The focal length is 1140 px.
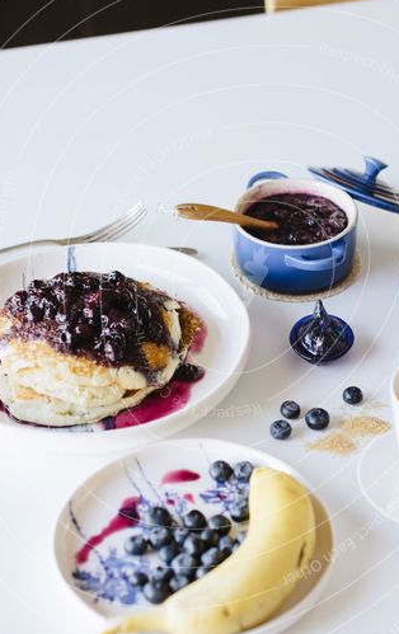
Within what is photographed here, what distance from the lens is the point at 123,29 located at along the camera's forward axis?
3464 mm

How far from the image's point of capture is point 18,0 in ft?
11.1

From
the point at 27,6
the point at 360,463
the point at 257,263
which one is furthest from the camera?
the point at 27,6

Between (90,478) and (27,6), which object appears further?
(27,6)

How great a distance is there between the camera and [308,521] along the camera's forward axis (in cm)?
101

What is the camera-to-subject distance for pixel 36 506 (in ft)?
3.62

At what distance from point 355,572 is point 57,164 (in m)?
0.82

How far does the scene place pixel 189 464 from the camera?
1.10 metres

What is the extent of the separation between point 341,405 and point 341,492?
127mm

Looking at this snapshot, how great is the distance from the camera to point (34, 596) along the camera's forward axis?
3.35 ft

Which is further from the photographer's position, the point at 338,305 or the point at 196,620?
the point at 338,305

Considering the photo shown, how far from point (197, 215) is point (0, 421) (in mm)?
356

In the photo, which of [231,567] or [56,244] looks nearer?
[231,567]

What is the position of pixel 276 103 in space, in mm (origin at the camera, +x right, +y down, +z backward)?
(115, -321, -1711)

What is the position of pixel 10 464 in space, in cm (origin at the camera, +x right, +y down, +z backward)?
(-19, 15, -115)

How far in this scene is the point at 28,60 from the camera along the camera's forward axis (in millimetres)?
1858

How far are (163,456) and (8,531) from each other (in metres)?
0.16

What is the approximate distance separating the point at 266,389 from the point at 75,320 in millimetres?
214

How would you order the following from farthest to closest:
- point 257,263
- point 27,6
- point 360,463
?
point 27,6 → point 257,263 → point 360,463

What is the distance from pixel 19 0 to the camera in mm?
3392

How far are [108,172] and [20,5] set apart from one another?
6.50 ft

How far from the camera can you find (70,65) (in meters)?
1.83

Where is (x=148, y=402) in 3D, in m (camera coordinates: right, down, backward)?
(-0.05, 0.09, -1.17)
